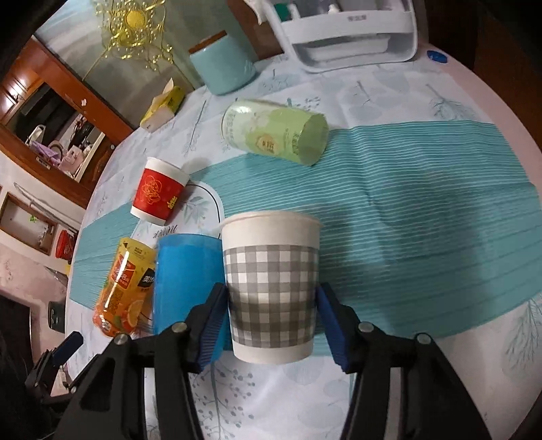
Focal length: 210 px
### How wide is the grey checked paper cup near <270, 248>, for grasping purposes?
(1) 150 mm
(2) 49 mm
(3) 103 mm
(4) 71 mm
2

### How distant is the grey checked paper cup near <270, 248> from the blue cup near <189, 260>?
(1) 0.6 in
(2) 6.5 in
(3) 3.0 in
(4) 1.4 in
3

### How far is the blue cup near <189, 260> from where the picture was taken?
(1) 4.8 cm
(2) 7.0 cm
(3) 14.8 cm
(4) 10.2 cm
3

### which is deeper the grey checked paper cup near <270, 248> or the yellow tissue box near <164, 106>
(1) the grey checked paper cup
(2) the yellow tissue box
2

